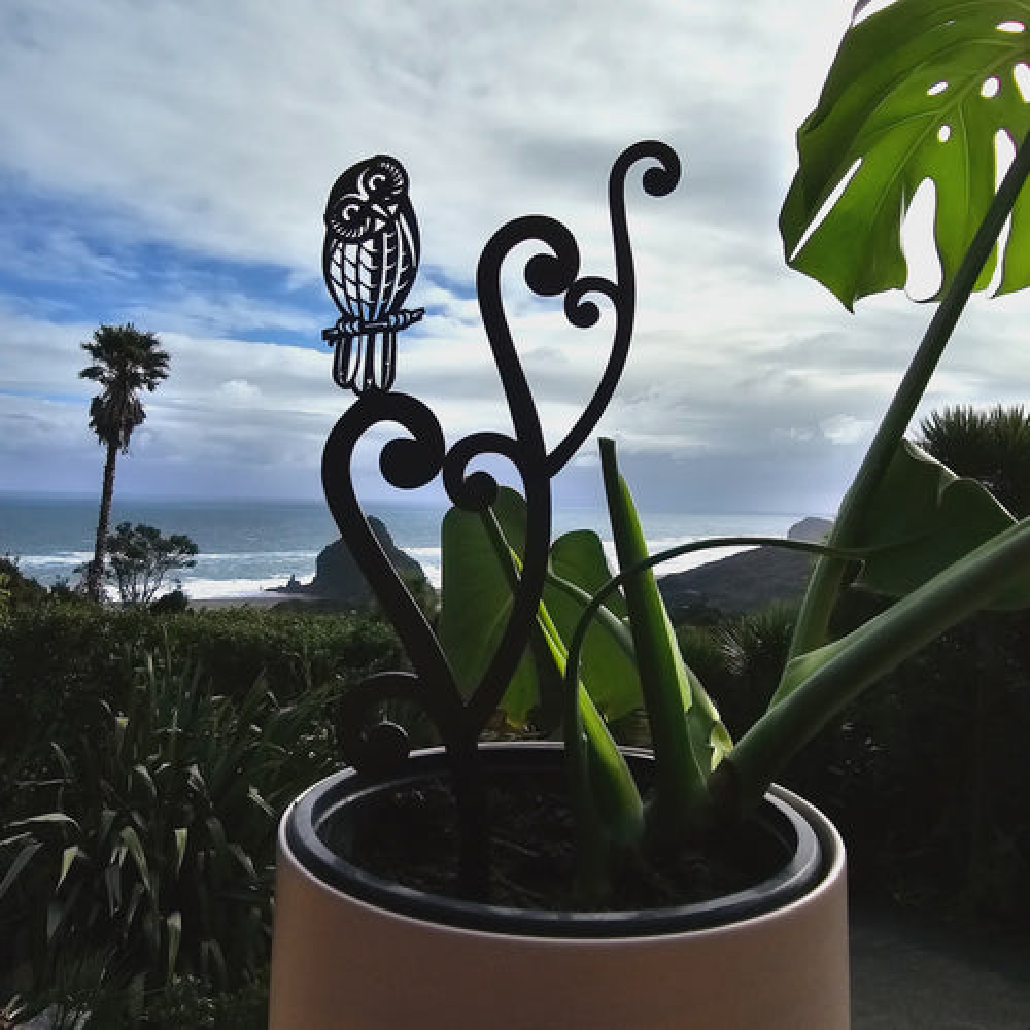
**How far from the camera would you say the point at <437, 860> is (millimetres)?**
approx. 918 millimeters

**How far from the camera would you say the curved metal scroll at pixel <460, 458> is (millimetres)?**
approx. 882 millimeters

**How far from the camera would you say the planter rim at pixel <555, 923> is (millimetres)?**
approx. 737 millimeters

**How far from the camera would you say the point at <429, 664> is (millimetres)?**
approx. 888 millimeters

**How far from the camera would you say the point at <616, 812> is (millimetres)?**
approx. 884 millimeters

